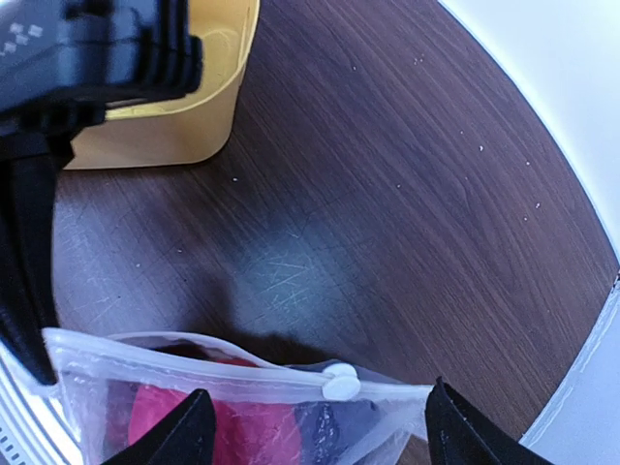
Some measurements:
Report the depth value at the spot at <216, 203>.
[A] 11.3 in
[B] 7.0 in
A
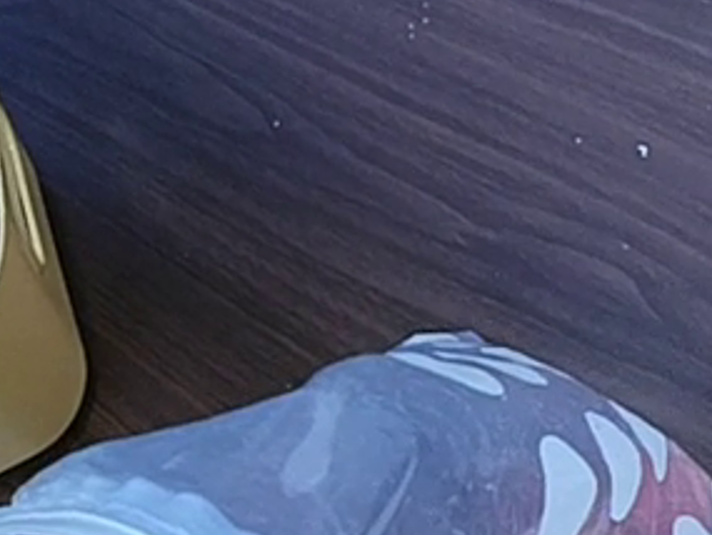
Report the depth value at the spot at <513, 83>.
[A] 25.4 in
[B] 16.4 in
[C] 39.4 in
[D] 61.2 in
B
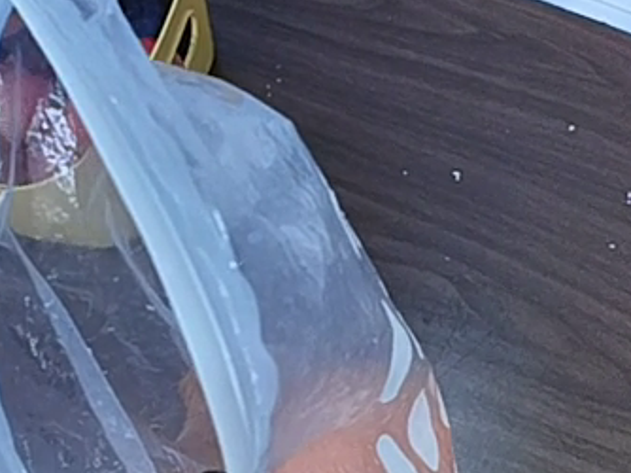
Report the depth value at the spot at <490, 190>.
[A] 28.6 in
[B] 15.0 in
B
